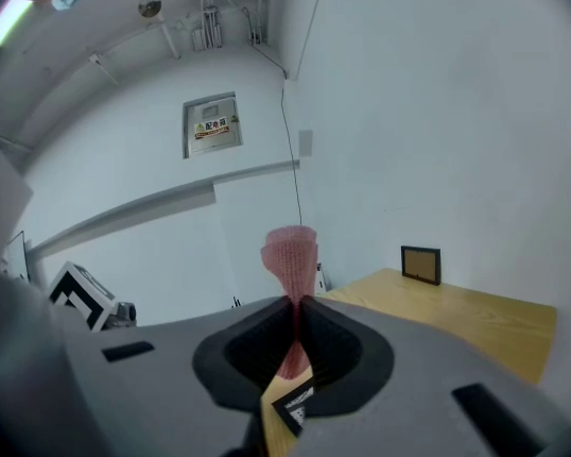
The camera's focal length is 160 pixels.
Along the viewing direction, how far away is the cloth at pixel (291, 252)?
Maybe 4.4 inches.
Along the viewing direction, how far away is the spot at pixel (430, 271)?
Maybe 14.6 inches.
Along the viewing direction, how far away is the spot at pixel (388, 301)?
Maybe 15.3 inches.
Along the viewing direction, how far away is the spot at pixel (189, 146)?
Maybe 42.9 inches.
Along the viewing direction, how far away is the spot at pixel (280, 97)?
Maybe 43.9 inches.
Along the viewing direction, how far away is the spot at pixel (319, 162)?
Maybe 39.6 inches.
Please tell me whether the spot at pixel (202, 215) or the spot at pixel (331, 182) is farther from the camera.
That would be the spot at pixel (202, 215).
